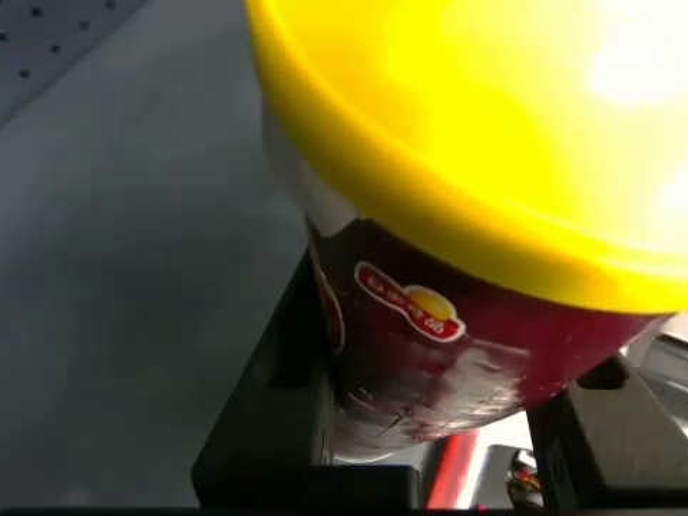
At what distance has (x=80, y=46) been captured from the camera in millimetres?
311

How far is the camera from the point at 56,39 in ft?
0.973

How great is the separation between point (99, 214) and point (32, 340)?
0.227 ft

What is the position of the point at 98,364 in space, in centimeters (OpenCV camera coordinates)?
(-11.1, 4.9, 22.4)

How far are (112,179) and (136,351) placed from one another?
3.90 inches

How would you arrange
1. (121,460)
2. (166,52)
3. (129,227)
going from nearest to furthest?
(121,460), (129,227), (166,52)

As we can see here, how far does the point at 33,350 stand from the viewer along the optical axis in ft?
0.741

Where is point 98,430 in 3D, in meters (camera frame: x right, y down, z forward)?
(-0.105, 0.075, 0.212)

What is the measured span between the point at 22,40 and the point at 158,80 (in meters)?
0.068

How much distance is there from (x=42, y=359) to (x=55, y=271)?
43mm

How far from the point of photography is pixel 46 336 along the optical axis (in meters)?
0.229

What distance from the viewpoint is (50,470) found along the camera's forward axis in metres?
0.204

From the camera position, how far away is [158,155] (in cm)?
27.7

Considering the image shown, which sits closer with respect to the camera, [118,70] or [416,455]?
[416,455]

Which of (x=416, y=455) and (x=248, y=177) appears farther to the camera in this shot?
(x=248, y=177)

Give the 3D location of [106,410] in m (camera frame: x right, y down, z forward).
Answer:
(-0.104, 0.067, 0.216)

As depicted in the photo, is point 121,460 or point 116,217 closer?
point 121,460

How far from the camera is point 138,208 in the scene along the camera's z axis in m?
0.261

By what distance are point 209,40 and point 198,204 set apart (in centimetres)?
13.1

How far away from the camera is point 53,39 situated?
0.971 feet

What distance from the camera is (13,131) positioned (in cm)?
27.6

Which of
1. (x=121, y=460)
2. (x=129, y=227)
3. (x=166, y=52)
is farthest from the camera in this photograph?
(x=166, y=52)

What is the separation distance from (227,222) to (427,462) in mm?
160
